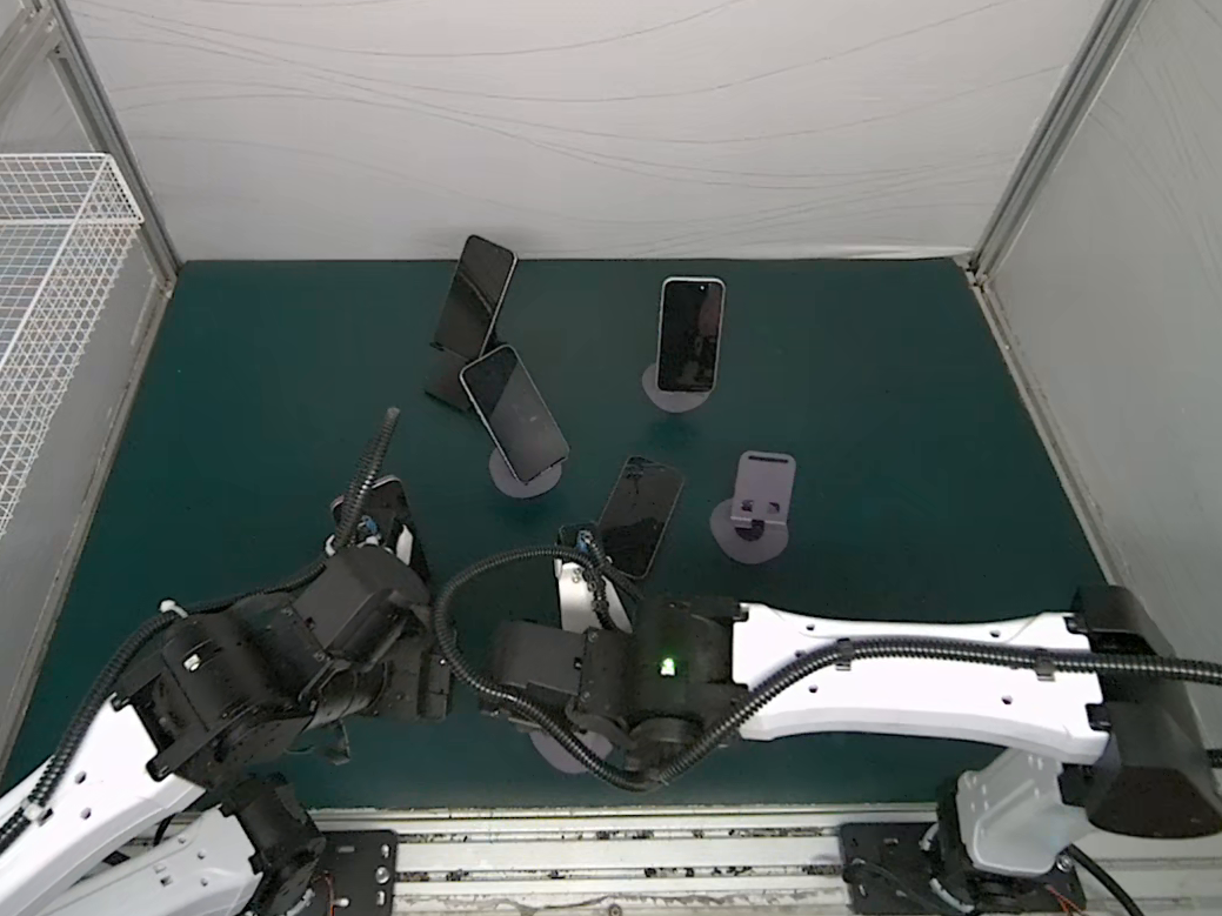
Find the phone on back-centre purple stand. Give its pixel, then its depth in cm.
(498, 383), 94.8 cm
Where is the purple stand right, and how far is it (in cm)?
(753, 526), 91.9 cm
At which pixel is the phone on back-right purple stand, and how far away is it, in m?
(688, 356), 1.037 m
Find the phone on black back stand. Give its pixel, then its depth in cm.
(474, 283), 138.7 cm
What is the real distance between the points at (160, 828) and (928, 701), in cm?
41.8
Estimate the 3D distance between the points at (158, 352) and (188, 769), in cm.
79.7
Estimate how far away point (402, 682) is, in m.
0.631
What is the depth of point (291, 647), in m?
0.529
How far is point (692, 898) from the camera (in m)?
0.746
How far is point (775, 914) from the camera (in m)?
0.747
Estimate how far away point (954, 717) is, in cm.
43.3
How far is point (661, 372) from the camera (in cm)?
104.0
